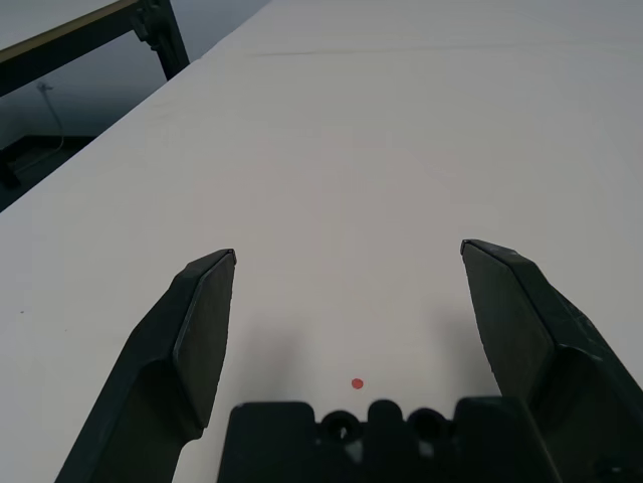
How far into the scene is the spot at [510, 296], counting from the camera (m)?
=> Roughly 0.092 meters.
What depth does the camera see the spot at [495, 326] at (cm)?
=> The depth is 10.0 centimeters.
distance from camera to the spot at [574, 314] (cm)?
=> Approximately 7.9 centimeters.
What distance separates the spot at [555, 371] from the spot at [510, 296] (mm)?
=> It comes to 21 millimeters.
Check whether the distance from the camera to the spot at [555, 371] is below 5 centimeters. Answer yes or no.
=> No
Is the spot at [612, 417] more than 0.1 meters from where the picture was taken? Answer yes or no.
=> No
